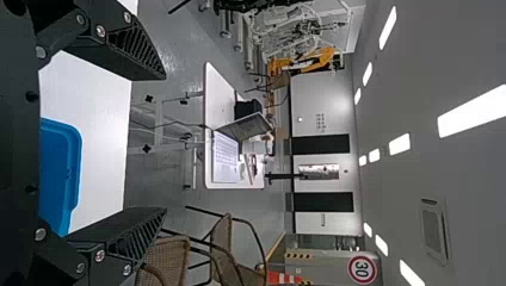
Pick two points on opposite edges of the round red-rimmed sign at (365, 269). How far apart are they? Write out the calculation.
Real span ≈ 43.9 cm
Endpoints: (349, 269), (376, 269)
Span in pixels = 376 − 349 = 27 px
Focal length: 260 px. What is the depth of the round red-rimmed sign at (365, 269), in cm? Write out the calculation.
Depth = focal length × real span / span in pixels = 260 × 43.9 / 27 = 422.7 cm
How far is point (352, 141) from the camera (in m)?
9.750
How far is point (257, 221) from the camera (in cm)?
501.0
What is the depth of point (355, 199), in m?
9.575
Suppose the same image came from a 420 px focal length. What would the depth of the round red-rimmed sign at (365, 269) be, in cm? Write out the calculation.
Depth = focal length × real span / span in pixels = 420 × 43.9 / 27 = 682.9 cm
